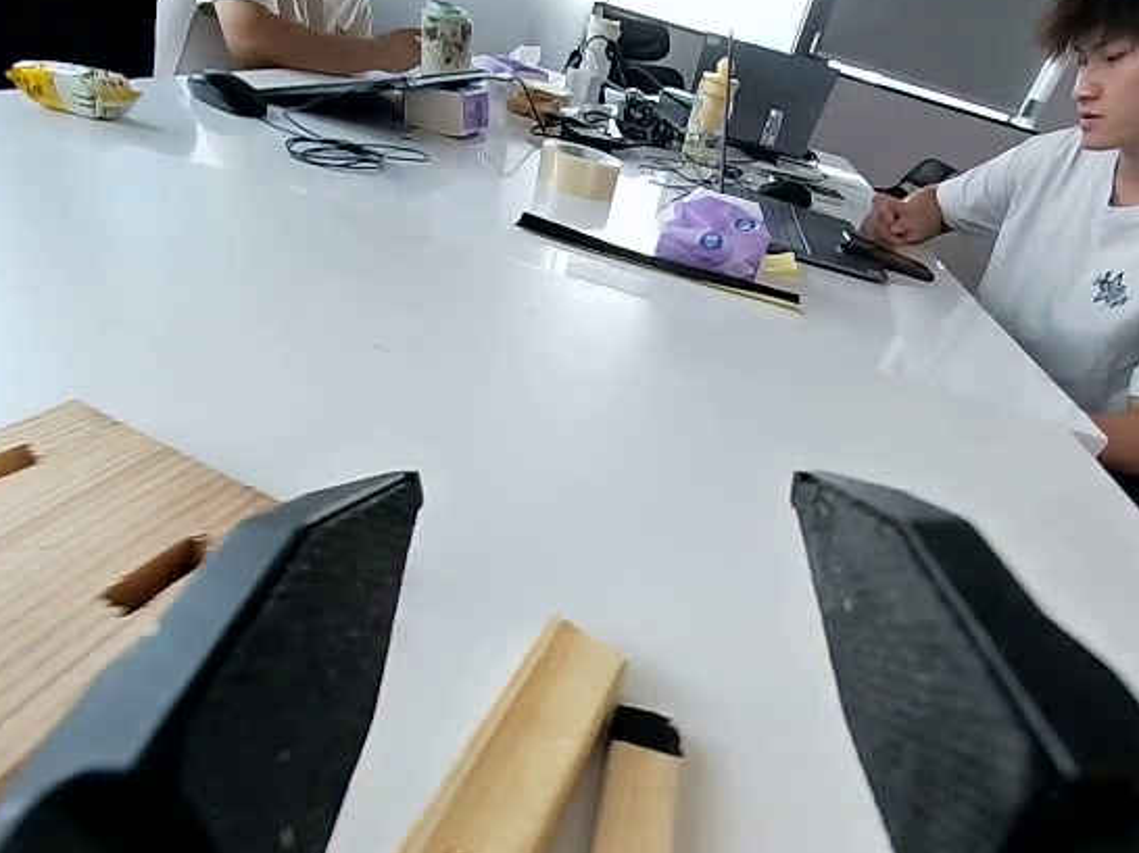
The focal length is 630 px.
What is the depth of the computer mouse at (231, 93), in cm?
69.2
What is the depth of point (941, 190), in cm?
100.3
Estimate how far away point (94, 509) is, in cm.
21.4
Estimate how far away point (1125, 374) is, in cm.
81.6
